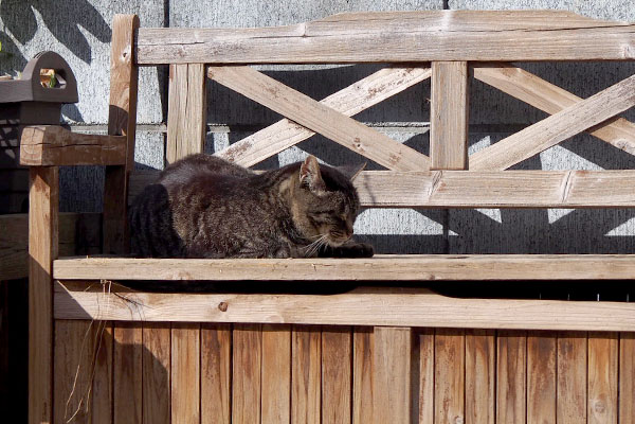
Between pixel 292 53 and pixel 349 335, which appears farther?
pixel 292 53

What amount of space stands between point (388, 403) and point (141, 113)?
247 centimetres

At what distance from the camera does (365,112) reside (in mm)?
6645

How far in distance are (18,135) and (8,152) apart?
0.37 feet

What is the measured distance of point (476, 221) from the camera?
6.52 metres

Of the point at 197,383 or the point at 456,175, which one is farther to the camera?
the point at 456,175

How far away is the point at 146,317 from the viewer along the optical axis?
4930 millimetres

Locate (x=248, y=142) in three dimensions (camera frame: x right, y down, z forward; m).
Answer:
(-0.25, -0.25, 6.38)

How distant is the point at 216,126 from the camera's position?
22.3 ft

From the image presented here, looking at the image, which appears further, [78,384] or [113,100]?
[113,100]

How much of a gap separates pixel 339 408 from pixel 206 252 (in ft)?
2.99

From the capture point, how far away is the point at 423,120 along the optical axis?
21.6 ft

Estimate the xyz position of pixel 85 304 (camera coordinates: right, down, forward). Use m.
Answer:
(-0.67, 0.27, 5.02)

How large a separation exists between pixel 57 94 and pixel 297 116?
851 mm

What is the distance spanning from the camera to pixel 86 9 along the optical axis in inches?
271

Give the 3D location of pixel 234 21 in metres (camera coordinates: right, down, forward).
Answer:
(-0.32, -0.73, 6.68)

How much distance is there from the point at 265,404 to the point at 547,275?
2.87 ft

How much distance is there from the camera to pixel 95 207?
6922 millimetres

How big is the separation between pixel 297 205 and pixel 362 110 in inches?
34.3

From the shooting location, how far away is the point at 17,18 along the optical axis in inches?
274

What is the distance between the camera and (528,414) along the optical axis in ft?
15.1
